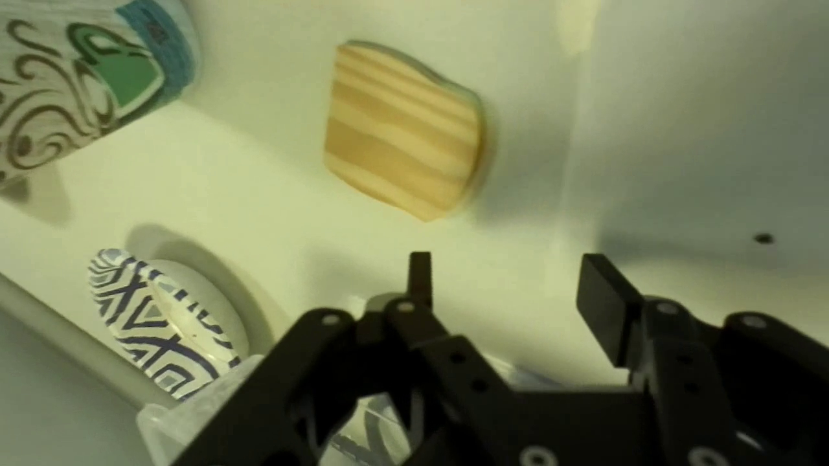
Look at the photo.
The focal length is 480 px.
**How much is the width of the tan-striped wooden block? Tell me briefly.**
Looks like 2.9 inches.

